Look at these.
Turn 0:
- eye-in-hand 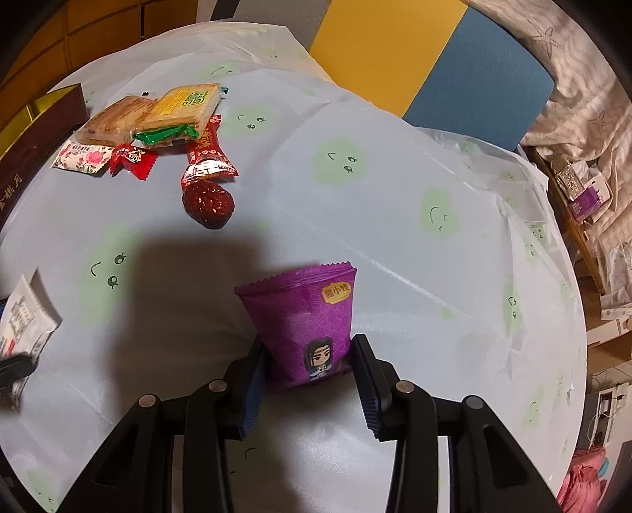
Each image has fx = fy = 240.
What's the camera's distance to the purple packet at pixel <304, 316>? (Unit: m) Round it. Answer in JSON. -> {"estimate_m": 0.09}
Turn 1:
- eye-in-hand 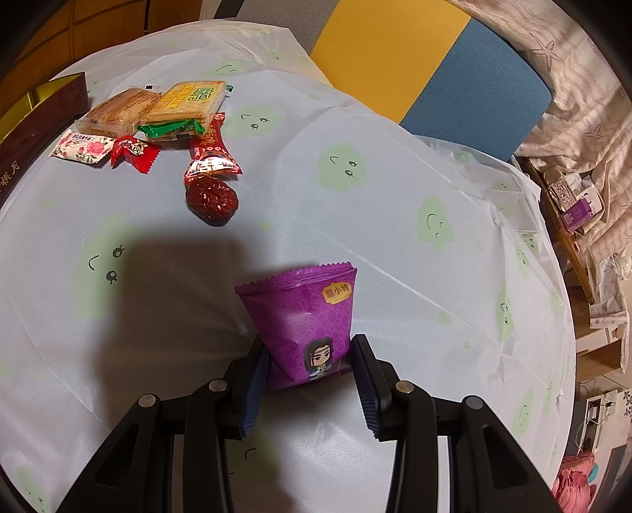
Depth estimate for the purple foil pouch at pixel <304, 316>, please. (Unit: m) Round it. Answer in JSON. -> {"estimate_m": 0.09}
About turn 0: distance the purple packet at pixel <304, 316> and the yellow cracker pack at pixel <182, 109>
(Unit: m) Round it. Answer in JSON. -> {"estimate_m": 0.17}
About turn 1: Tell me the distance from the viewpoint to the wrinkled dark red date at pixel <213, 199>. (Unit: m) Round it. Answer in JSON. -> {"estimate_m": 0.12}
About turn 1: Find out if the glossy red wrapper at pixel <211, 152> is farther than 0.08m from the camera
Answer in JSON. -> {"estimate": true}
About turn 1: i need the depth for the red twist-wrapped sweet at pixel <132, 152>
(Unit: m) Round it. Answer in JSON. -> {"estimate_m": 0.12}
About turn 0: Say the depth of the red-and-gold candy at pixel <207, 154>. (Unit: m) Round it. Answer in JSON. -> {"estimate_m": 0.14}
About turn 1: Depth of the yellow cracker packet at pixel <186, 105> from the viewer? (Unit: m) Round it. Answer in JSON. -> {"estimate_m": 0.12}
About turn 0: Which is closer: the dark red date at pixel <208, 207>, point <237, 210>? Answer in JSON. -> {"estimate": "dark red date at pixel <208, 207>"}
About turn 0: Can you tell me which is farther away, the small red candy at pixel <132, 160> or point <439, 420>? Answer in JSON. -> {"estimate": "small red candy at pixel <132, 160>"}
